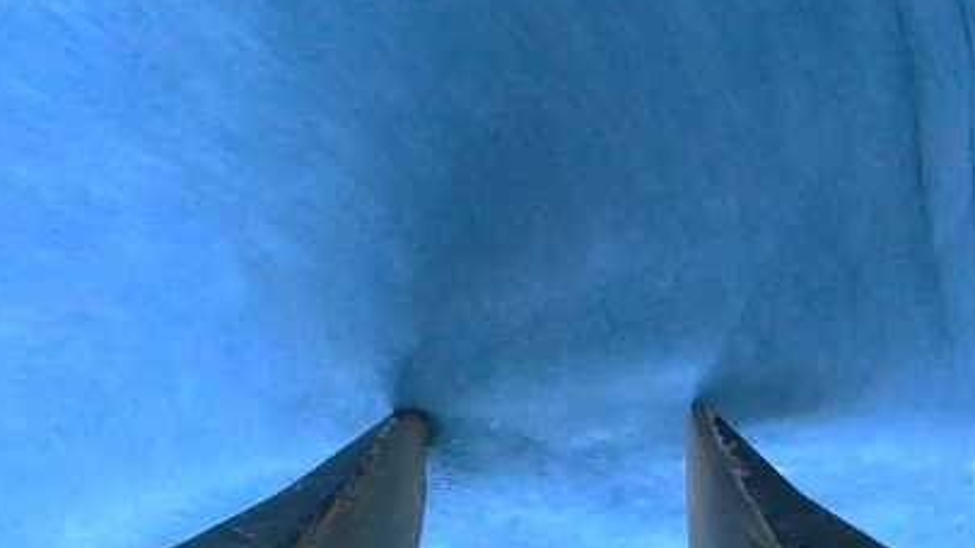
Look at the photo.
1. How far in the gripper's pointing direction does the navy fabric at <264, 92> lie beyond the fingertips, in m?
0.006 m
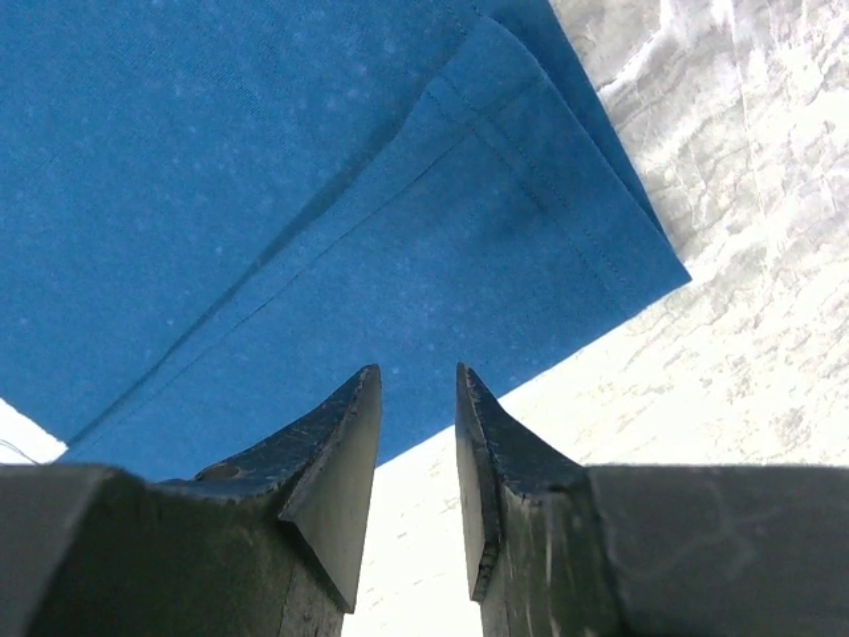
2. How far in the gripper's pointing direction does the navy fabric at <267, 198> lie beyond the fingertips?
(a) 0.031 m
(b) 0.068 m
b
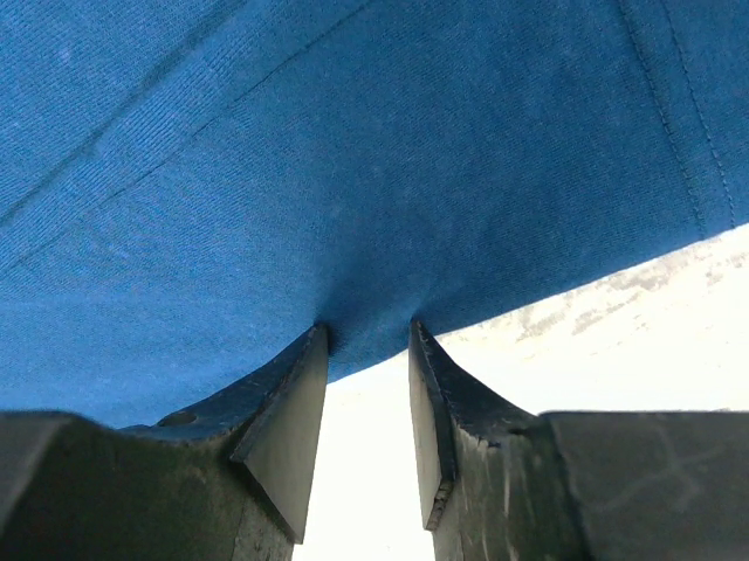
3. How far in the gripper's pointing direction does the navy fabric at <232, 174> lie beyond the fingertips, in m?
0.011 m
